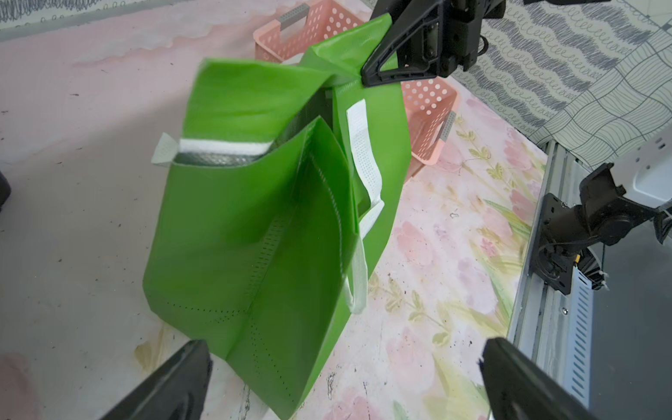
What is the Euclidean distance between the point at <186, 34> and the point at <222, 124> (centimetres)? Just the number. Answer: 46.1
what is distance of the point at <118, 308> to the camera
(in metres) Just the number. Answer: 0.277
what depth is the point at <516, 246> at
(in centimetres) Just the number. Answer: 48.7
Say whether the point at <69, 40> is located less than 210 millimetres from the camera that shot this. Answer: no
